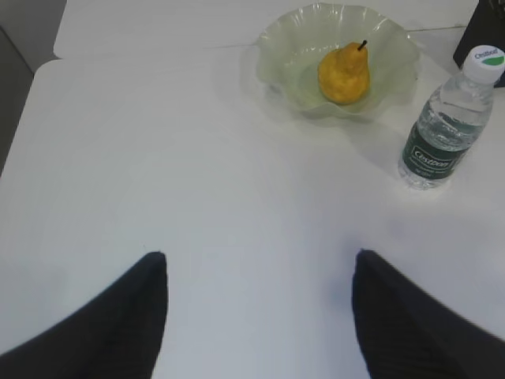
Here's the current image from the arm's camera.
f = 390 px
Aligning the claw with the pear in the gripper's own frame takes 10.9 cm right and 2.1 cm up.
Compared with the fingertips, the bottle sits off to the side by 18.5 cm right.
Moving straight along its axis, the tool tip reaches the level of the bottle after 26.6 cm.
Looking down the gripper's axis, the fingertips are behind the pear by 40.8 cm.
